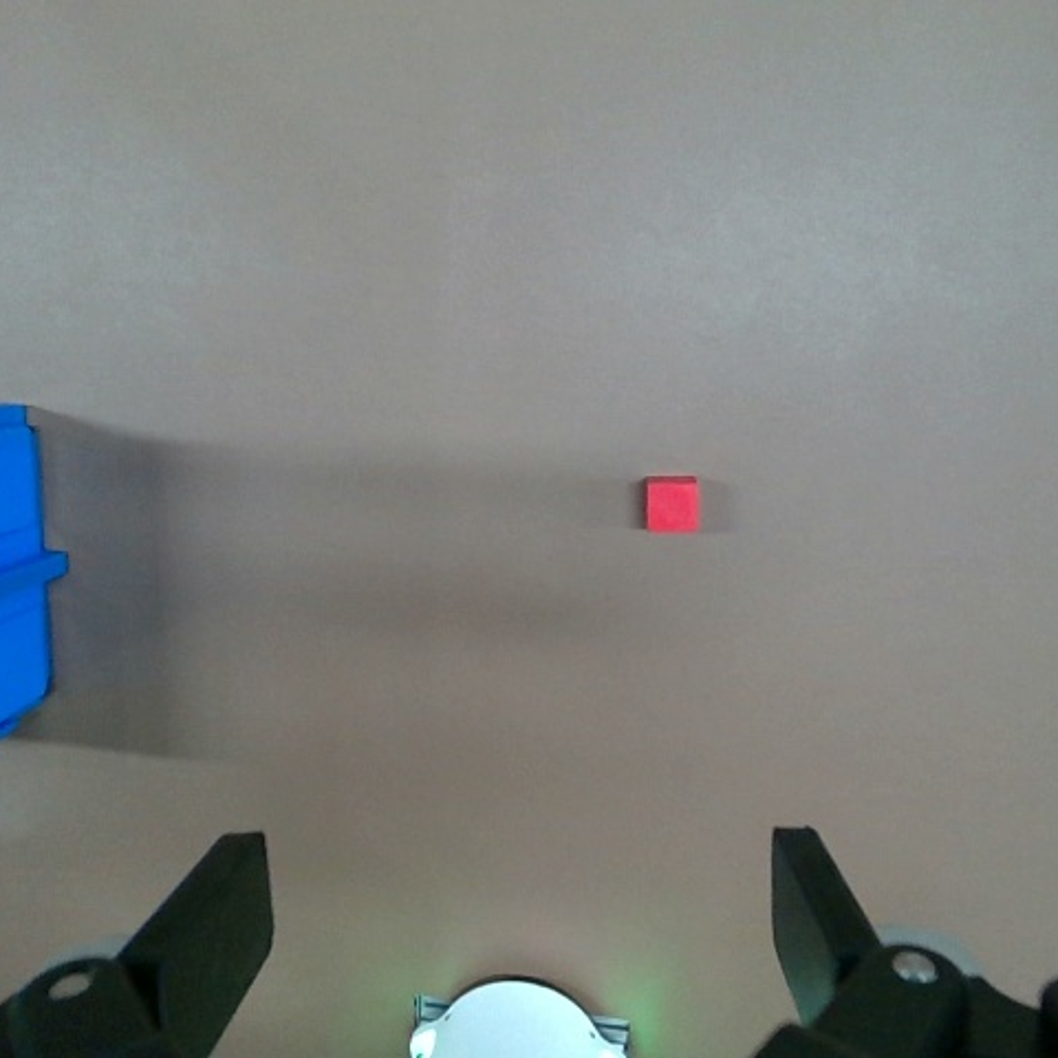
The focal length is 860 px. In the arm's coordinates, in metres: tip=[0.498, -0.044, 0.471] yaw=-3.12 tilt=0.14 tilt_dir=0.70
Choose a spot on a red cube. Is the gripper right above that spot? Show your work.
Red cube: pixel (673, 497)
Going straight down, the gripper lands at: (625, 482)
Offset right in the picture ≈ 0.034 m
Offset up in the picture ≈ -0.006 m
Picture right, in the arm's axes = (cos(yaw), sin(yaw)) = (cos(-3.12), sin(-3.12)) = (-1.000, -0.022)
Picture up, in the arm's axes = (-sin(yaw), cos(yaw)) = (0.022, -1.000)
Move = offset right × picture right + offset up × picture up = 0.034 × (-1.000, -0.022) + (-0.006) × (0.022, -1.000) = (-0.034, 0.005) m
New position = tip + move = (0.498, -0.044) + (-0.034, 0.005) = (0.464, -0.039) m
Distance to move = √((-0.034)² + 0.005²) = 0.034 m
Lined up (within 0.02 m)? 0.034 ≥ 0.02, so no
